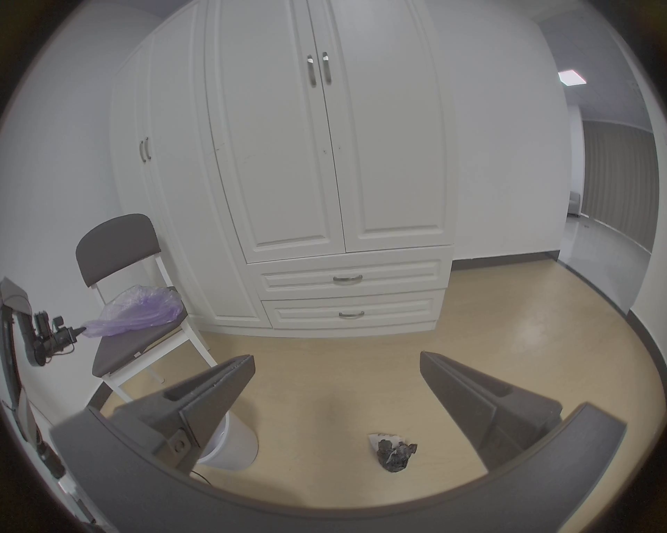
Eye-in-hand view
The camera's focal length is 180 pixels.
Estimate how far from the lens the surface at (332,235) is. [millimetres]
604 millimetres
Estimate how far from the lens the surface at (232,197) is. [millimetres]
560 millimetres
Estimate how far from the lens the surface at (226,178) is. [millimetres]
529 millimetres
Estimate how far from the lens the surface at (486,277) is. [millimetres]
1080 millimetres
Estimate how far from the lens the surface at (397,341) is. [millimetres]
774 millimetres
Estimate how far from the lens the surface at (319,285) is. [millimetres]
697 millimetres
